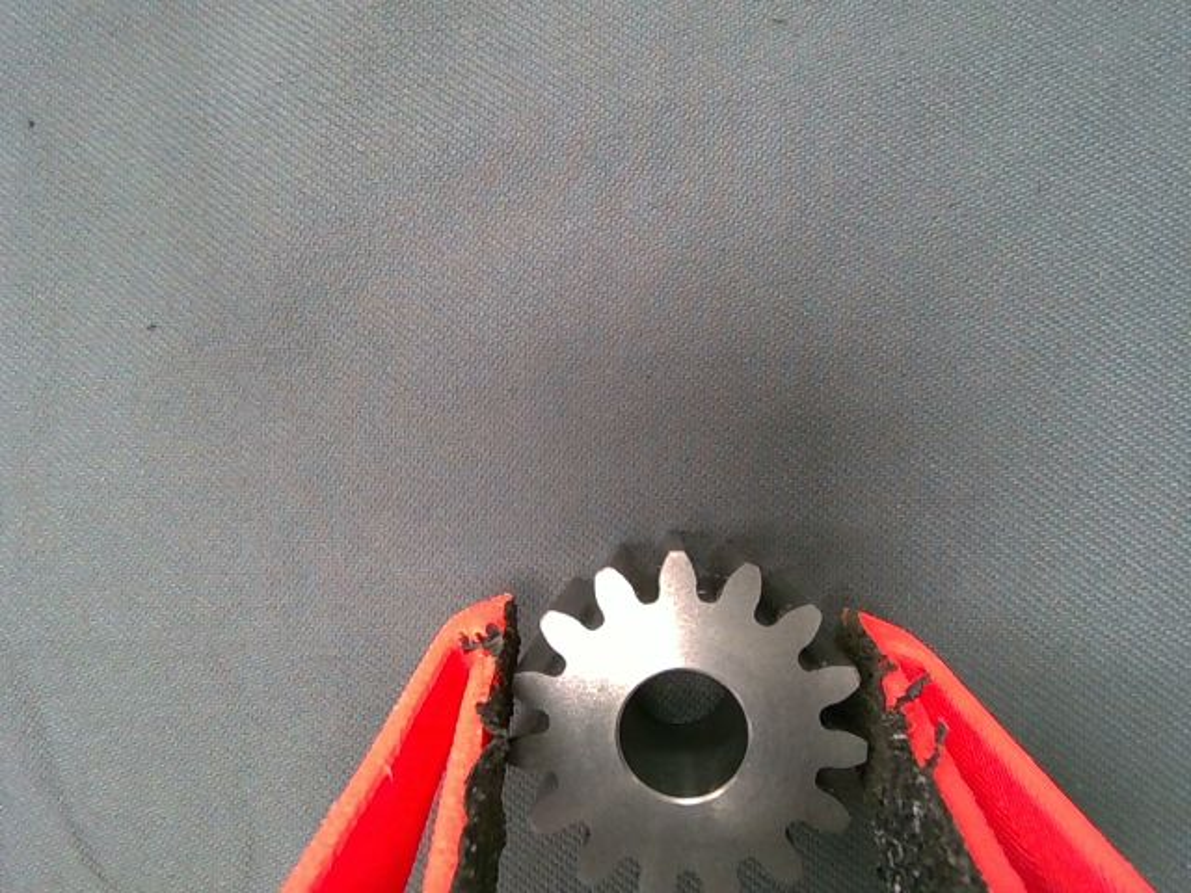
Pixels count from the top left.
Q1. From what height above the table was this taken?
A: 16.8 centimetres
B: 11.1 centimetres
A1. B

